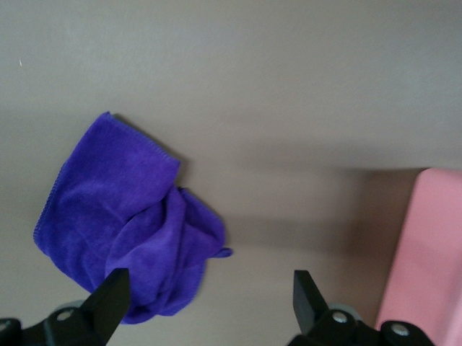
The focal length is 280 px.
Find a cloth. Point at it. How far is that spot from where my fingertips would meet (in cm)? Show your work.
Where the fingertips would meet: pixel (214, 275), depth: about 16.4 cm
Cloth: pixel (116, 212), depth: about 29.1 cm
Ahead = object depth - fingertip depth = 29.1 - 16.4 = 12.7 cm
Right of the fingertips: about -11.1 cm
Down from the fingertips: about -2.0 cm
Straight-line distance = sqrt(ahead^2 + right^2 + down^2) = sqrt(12.7^2 + (-11.1)^2 + (-2.0)^2) = 17.0 cm
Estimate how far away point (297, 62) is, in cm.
25.9
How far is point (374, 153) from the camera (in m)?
0.28
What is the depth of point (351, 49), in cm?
25.4
